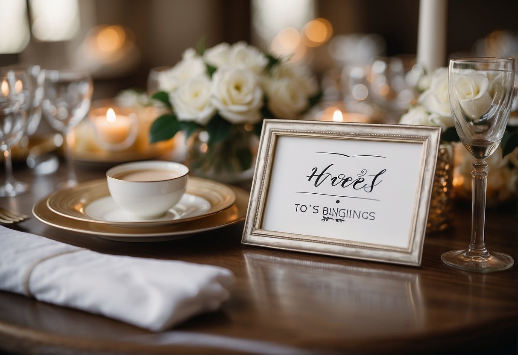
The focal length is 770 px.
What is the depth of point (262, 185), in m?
0.936
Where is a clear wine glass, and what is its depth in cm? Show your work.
Pixel: (67, 107)
Endpoints: (66, 68), (67, 186)
Apparent size = sqrt((67 - 66)^2 + (186 - 68)^2) = 118 px
True size: about 18.8 cm
Depth = focal length * true size / apparent size = 770 * 18.8 / 118 = 122.7 cm
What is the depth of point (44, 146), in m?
1.438
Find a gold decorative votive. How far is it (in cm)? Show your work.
Pixel: (442, 192)
Endpoints: (437, 231), (447, 143)
Apparent size = sqrt((447 - 437)^2 + (231 - 143)^2) = 89 px
True size: about 11.2 cm
Depth = focal length * true size / apparent size = 770 * 11.2 / 89 = 96.9 cm
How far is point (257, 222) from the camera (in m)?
0.925
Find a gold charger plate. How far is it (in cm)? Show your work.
Pixel: (147, 231)
Endpoints: (40, 220), (244, 217)
Apparent size = sqrt((244 - 40)^2 + (220 - 217)^2) = 204 px
True size: about 24.7 cm
Depth = focal length * true size / apparent size = 770 * 24.7 / 204 = 93.2 cm
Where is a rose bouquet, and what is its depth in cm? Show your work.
Pixel: (229, 102)
Endpoints: (151, 133), (308, 71)
Apparent size = sqrt((308 - 151)^2 + (133 - 71)^2) = 169 px
True size: about 25.4 cm
Depth = focal length * true size / apparent size = 770 * 25.4 / 169 = 115.7 cm
